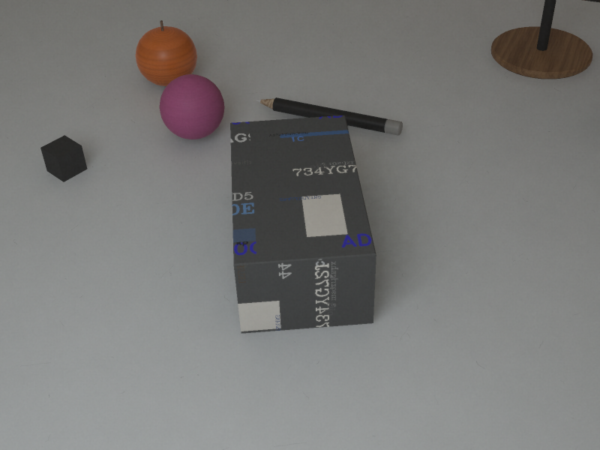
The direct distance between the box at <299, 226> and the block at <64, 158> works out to 252 mm.
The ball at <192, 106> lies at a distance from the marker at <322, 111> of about 124 mm.
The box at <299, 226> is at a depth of 543 mm.
